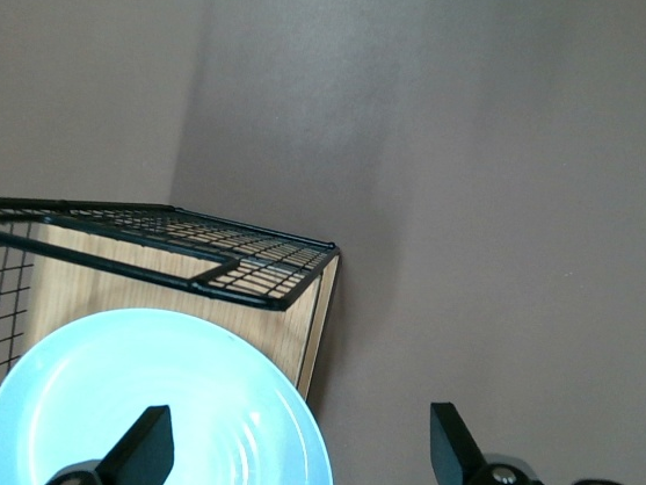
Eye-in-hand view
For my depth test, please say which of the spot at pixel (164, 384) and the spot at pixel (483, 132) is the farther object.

The spot at pixel (483, 132).

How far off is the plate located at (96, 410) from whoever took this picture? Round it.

23 cm.

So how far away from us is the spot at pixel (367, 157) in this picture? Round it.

37 cm.

